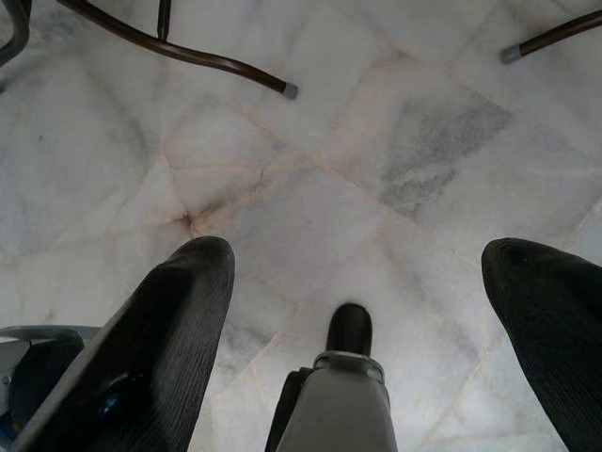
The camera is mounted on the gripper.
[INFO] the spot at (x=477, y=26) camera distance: 67.6 centimetres.
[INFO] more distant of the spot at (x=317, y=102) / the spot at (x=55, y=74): The spot at (x=55, y=74).
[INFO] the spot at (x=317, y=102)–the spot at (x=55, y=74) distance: 59.5 centimetres.
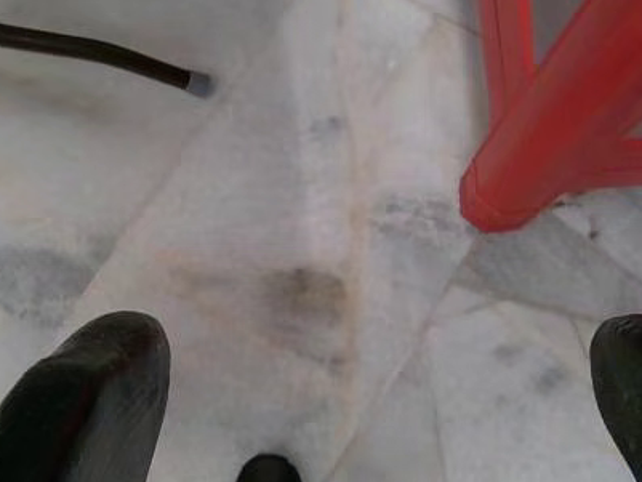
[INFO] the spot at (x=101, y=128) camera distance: 72.4 centimetres.
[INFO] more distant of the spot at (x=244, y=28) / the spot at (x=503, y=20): The spot at (x=244, y=28).
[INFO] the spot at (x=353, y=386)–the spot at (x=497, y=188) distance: 23.9 centimetres.
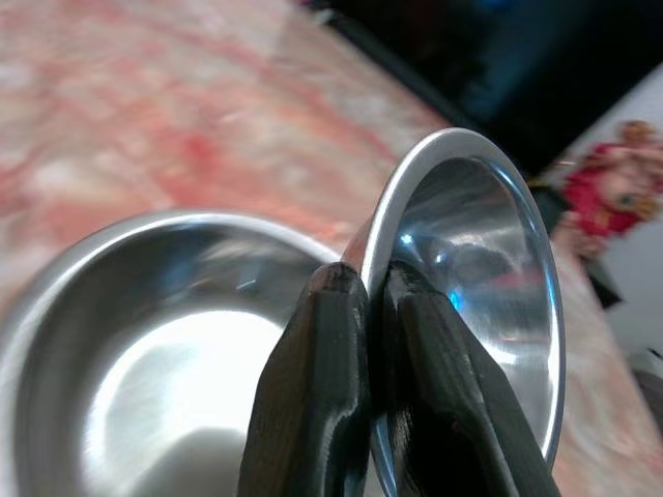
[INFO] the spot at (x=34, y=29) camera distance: 29.0 centimetres.
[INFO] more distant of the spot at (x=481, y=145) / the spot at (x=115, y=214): The spot at (x=115, y=214).
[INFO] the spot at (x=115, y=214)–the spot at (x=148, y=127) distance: 9.4 centimetres.
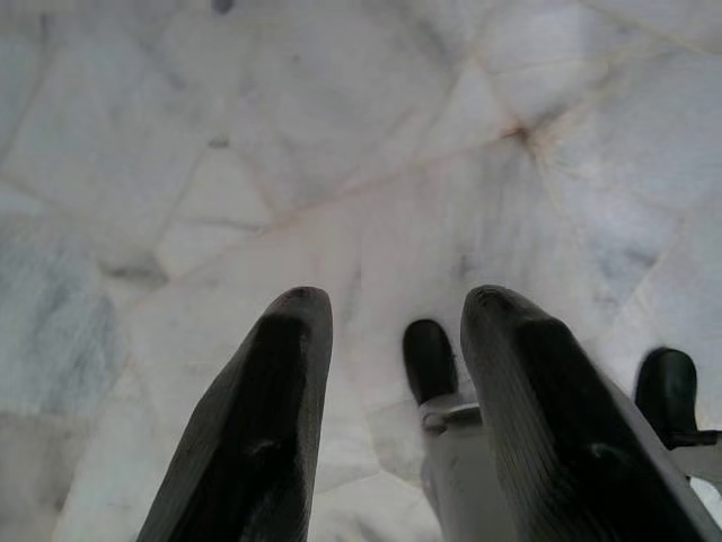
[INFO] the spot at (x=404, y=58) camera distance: 70.9 centimetres.
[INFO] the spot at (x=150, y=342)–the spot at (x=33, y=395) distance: 22.4 centimetres.
